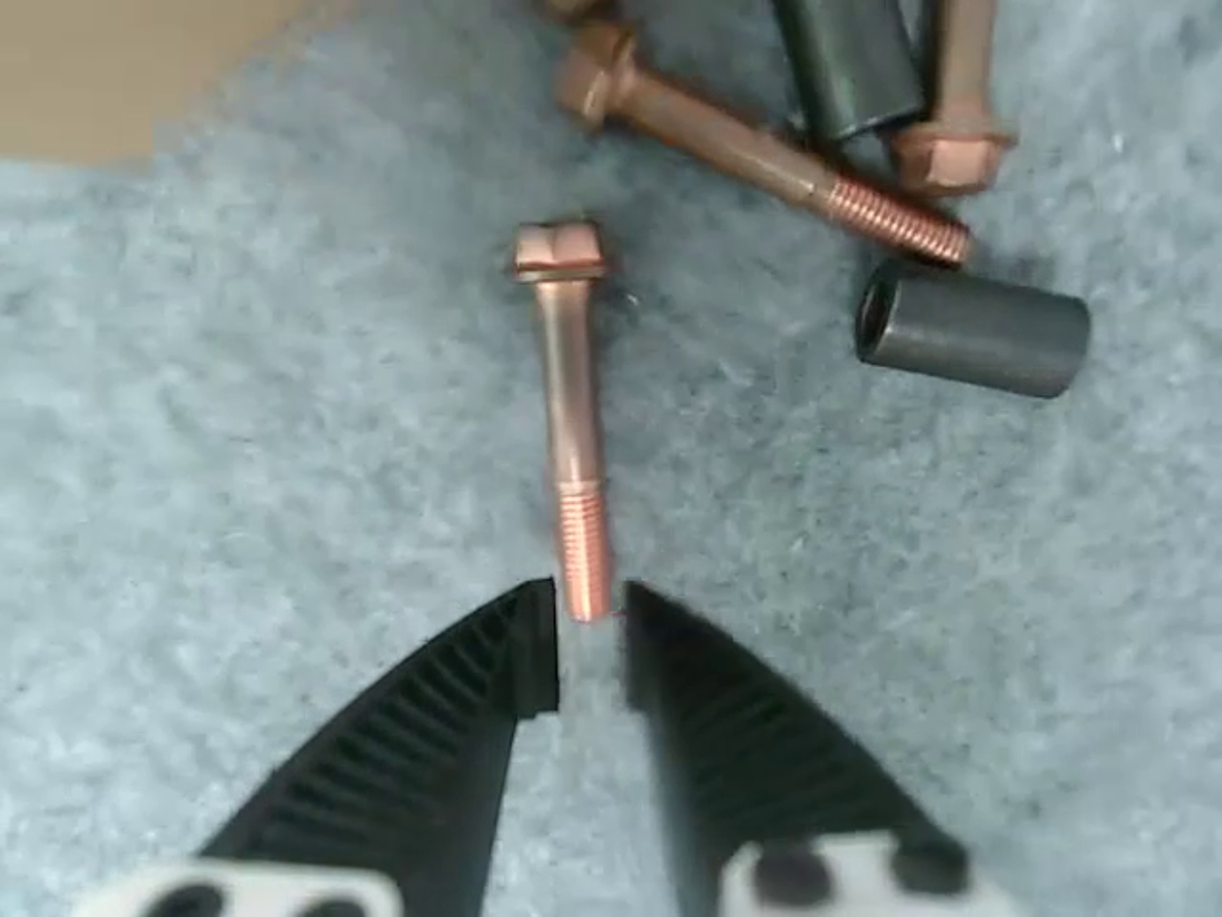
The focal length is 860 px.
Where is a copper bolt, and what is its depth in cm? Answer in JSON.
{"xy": [568, 409], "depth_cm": 15.4}
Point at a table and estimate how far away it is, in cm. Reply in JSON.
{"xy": [270, 440], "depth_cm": 16.9}
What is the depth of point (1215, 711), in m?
0.174
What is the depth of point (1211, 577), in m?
0.167
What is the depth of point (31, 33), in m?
0.108
